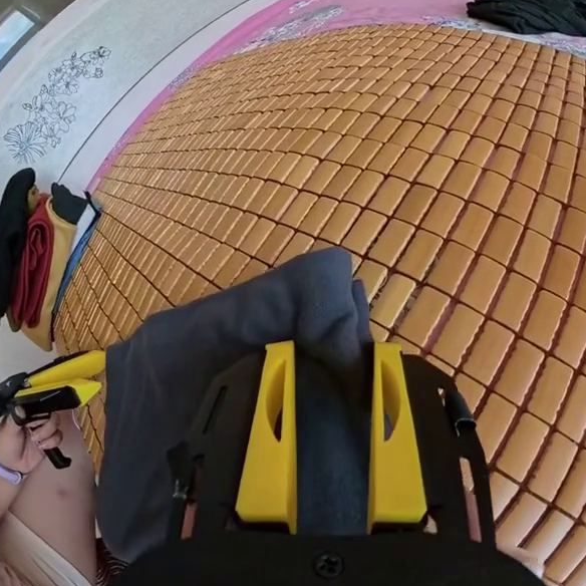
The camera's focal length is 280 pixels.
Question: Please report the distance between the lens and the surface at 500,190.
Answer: Its depth is about 18 centimetres.

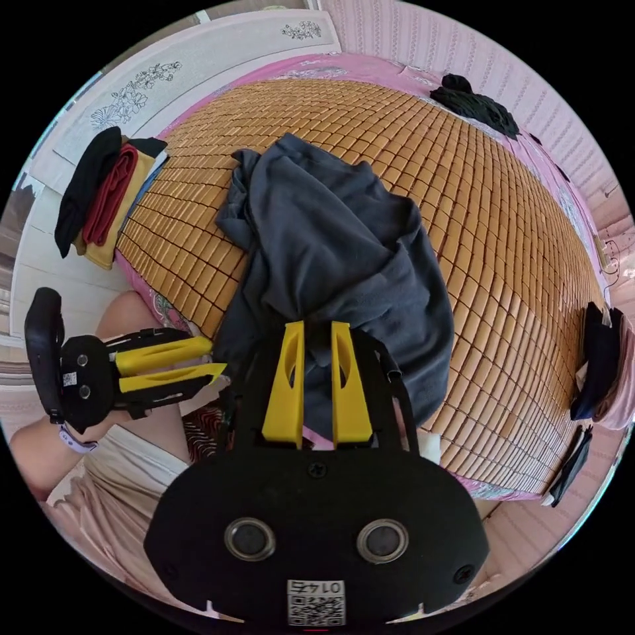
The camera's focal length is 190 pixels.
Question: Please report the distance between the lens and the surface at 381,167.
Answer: Its depth is about 20 centimetres.

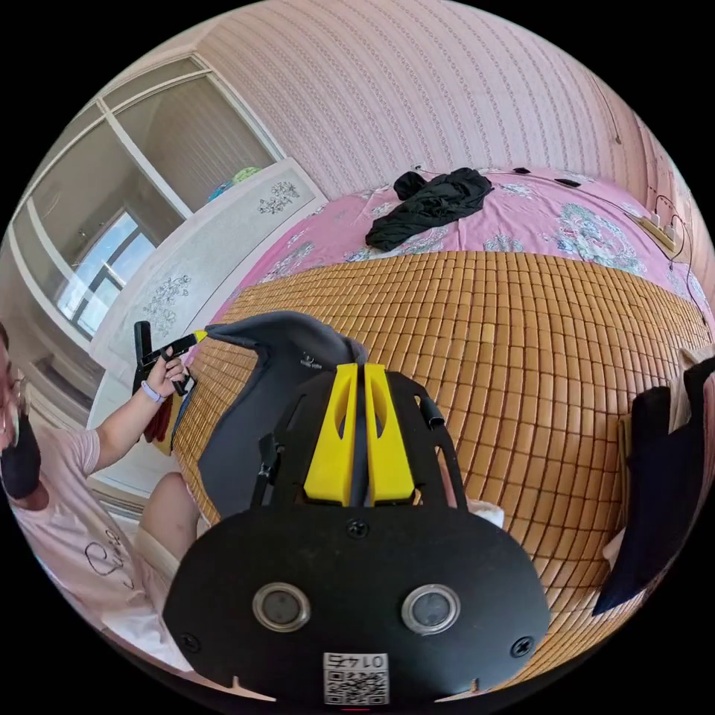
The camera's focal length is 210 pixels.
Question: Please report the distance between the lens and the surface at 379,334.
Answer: Its depth is about 41 centimetres.

